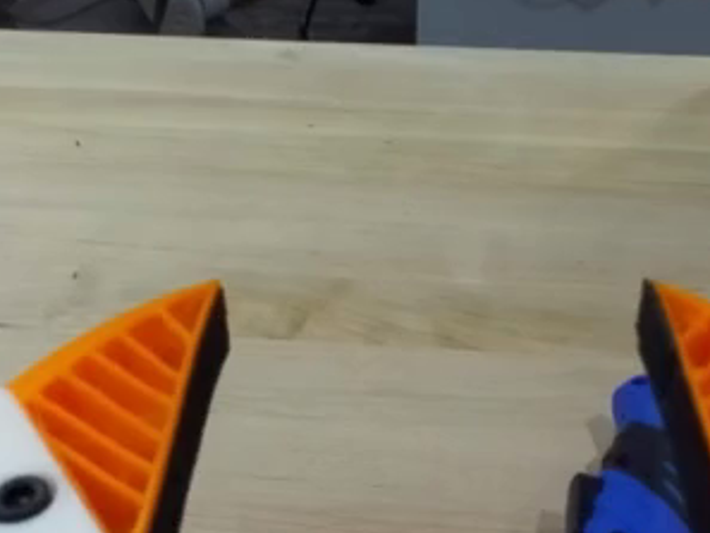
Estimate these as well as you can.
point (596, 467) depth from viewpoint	34.6 cm
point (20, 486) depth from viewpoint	13.0 cm
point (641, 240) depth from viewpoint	45.8 cm
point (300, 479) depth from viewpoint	35.0 cm
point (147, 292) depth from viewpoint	44.3 cm
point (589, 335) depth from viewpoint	40.3 cm
